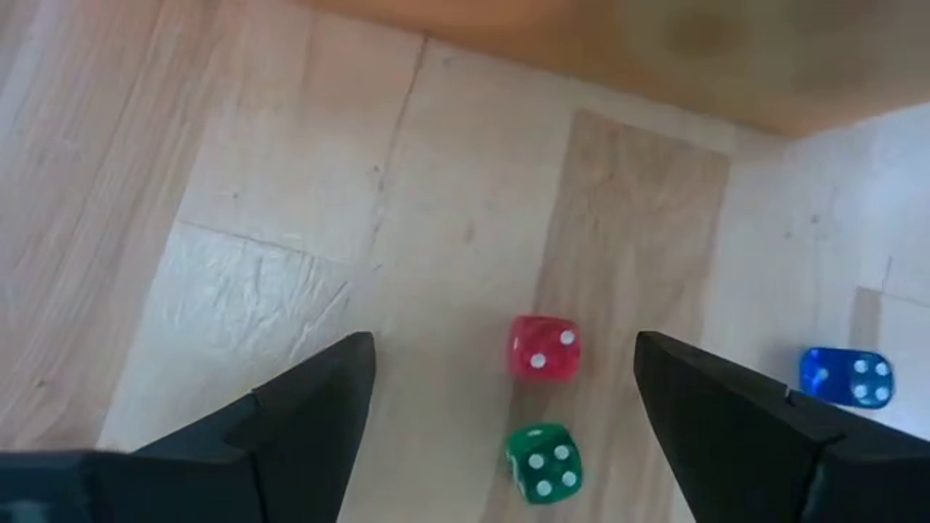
Distance from the claw tips to the tiny green die near (541, 449) is estimated at 23 mm.
Relative to the gripper, the small blue translucent die near (847, 376) is on the right.
I need to move sideways to line up with the small red die near (544, 349), and the move is 7 mm right.
